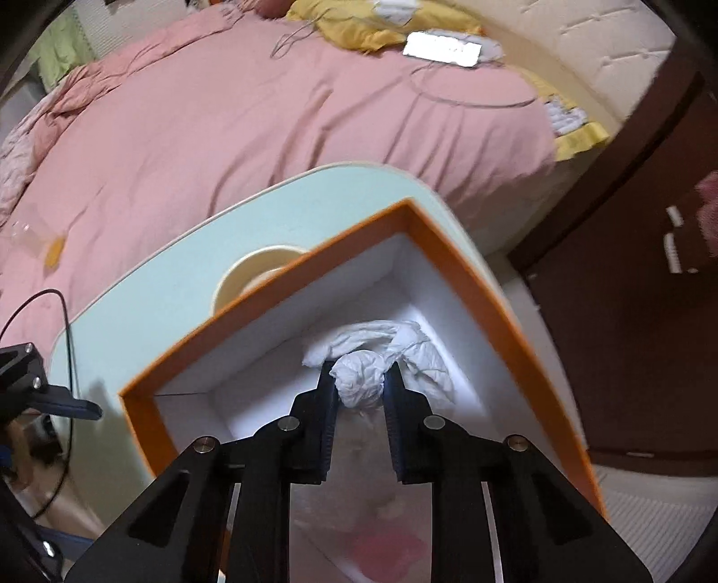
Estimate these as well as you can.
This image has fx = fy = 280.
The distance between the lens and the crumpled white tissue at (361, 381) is 4.1 inches.
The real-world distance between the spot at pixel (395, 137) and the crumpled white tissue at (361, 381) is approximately 12.2 inches.
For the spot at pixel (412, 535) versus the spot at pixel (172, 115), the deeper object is the spot at pixel (172, 115).
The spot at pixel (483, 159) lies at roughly 12.2 inches from the camera.
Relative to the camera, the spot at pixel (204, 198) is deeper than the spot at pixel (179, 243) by 4.8 inches.
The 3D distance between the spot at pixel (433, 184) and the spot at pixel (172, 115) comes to 20.8 inches.
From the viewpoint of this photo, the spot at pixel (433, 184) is 12.0 inches away.
